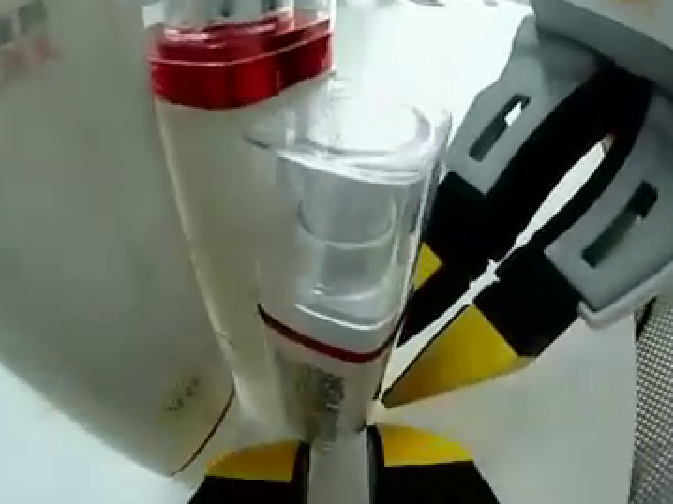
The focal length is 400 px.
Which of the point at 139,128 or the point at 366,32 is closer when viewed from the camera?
the point at 139,128

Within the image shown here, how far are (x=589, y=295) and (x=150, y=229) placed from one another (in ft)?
0.313

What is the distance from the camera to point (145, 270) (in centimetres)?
6.3

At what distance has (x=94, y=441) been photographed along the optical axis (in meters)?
0.123

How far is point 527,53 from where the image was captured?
10.4 centimetres

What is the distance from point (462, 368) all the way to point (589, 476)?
3.84 inches

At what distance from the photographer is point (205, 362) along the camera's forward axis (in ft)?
0.299

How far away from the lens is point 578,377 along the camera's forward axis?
0.155m

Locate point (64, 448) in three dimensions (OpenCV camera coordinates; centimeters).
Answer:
(-11.0, 8.0, 11.8)

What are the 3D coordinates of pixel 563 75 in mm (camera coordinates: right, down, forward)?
(67, -51, 94)

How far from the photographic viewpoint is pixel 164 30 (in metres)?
0.058

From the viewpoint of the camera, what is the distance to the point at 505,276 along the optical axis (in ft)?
0.319

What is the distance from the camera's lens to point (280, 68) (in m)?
0.064

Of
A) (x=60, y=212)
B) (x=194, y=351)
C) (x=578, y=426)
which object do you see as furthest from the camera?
(x=578, y=426)

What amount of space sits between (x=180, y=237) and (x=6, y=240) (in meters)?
0.038

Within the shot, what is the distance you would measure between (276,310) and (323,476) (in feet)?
0.291

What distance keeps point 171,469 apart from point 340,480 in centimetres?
6.1

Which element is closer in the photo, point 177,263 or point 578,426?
point 177,263

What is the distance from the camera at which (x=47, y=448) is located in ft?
0.379

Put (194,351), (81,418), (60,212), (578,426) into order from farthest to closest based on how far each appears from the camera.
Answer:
(578,426) → (194,351) → (81,418) → (60,212)

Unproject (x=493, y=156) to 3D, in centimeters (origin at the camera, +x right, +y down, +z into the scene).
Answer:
(4.7, -2.8, 10.8)

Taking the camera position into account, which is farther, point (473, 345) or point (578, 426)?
point (578, 426)

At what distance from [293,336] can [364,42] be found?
1.783ft
